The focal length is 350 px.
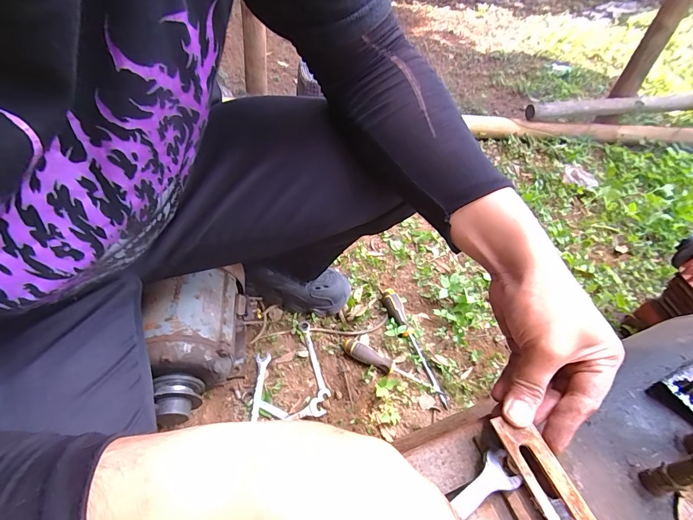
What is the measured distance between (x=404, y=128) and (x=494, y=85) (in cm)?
158.4

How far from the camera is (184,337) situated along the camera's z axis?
0.475 m

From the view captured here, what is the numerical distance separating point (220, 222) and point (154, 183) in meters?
0.140

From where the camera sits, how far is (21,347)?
0.277 meters

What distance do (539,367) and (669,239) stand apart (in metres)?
0.894

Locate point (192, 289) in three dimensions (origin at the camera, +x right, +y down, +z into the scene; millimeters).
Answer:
(-231, 45, 523)

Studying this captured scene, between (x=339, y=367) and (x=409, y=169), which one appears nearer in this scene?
(x=409, y=169)

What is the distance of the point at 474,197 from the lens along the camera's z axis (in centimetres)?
29.2

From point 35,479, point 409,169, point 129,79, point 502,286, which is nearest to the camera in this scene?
point 35,479

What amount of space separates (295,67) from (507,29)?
1421 mm

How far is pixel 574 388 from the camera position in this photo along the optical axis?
0.250 metres

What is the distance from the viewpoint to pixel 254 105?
430 millimetres

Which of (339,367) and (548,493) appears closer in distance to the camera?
(548,493)

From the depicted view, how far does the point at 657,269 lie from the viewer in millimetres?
800

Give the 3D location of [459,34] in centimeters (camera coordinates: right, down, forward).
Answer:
(64.6, -128.8, 198.1)

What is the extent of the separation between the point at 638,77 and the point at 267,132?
1281 millimetres

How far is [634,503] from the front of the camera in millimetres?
253

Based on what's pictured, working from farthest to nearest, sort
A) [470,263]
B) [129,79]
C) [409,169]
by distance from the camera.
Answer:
[470,263]
[409,169]
[129,79]

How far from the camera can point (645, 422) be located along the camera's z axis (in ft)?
0.985

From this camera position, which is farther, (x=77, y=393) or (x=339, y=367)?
(x=339, y=367)

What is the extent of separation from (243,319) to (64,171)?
39.0cm

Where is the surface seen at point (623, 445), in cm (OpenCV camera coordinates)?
(22.7, 15.2, 28.4)

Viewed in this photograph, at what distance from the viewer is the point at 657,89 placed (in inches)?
58.85
